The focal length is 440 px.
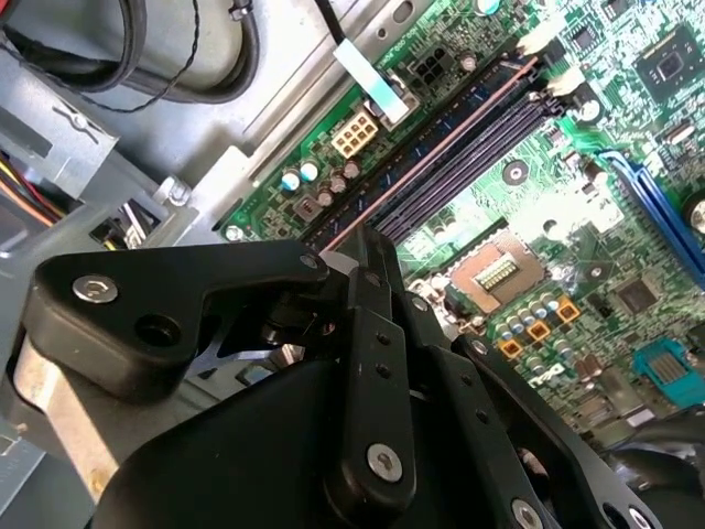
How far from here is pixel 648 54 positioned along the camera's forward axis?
178 millimetres

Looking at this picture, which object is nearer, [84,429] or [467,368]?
[84,429]

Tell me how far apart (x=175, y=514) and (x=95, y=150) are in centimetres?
14.6

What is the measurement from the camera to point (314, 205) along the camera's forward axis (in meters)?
0.204

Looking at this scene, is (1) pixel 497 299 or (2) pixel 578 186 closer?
(2) pixel 578 186

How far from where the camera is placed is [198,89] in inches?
7.63

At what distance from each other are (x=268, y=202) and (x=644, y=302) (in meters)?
0.210

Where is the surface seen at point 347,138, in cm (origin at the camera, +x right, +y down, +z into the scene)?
(-0.2, -5.4, 18.7)

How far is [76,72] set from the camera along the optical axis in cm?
17.0

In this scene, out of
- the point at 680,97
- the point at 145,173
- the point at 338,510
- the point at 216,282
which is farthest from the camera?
the point at 145,173

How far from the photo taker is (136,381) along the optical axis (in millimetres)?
64

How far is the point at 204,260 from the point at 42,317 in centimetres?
3.3

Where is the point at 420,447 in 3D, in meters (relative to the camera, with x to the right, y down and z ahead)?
(0.012, 0.032, 0.076)

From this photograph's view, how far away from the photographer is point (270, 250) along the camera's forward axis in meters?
0.109

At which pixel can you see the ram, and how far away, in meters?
(441,146), 0.163 meters

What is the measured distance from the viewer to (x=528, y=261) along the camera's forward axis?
0.225 meters

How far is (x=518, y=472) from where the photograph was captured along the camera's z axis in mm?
71

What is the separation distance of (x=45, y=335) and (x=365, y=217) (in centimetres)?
13.2
